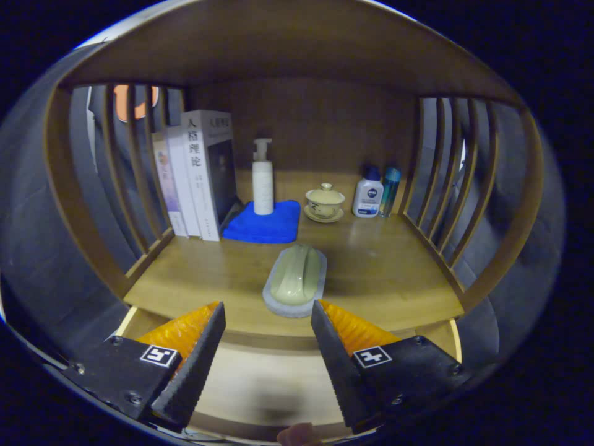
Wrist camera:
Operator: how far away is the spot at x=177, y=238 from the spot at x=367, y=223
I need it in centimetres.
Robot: 41.0 centimetres
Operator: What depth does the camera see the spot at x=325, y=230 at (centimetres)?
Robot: 40.1 centimetres
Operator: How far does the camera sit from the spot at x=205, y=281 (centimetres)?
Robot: 25.8 centimetres
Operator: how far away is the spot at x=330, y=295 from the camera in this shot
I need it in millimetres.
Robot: 249 millimetres
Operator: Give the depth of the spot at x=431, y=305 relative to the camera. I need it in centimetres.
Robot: 21.7 centimetres
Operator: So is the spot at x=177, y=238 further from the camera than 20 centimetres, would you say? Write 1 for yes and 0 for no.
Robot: 1
